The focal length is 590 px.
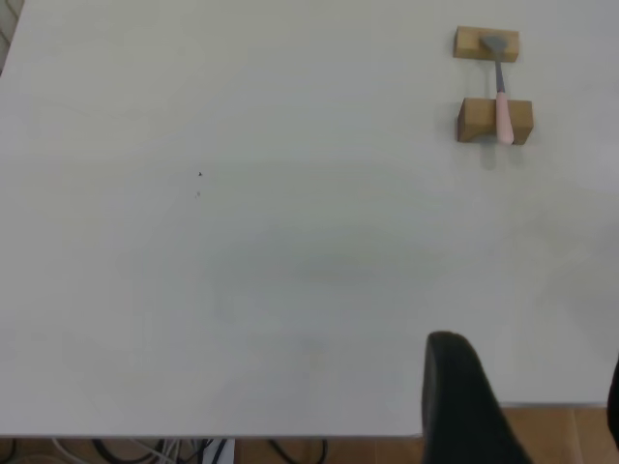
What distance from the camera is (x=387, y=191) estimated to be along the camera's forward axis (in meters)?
0.541

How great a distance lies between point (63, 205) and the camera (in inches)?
21.26

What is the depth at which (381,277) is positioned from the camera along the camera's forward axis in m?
0.504

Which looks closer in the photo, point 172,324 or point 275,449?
point 172,324

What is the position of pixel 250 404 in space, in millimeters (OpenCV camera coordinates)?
(-50, 128, 461)

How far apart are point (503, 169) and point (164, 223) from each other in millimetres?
312

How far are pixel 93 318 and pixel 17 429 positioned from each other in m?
0.098

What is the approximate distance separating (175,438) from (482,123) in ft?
1.214

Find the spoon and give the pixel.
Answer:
(502,97)

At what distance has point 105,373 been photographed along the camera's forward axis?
0.473 meters

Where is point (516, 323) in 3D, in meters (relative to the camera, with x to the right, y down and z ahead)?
(0.163, 0.069, 0.485)

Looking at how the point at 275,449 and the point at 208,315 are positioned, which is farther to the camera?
the point at 275,449

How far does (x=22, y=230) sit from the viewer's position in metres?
0.529

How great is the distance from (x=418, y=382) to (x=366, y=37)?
1.185 feet

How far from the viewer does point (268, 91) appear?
59.3cm

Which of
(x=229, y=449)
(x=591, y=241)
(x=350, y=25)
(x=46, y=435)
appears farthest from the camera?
(x=229, y=449)

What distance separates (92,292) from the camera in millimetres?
503

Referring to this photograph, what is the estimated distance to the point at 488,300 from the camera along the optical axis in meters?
0.494
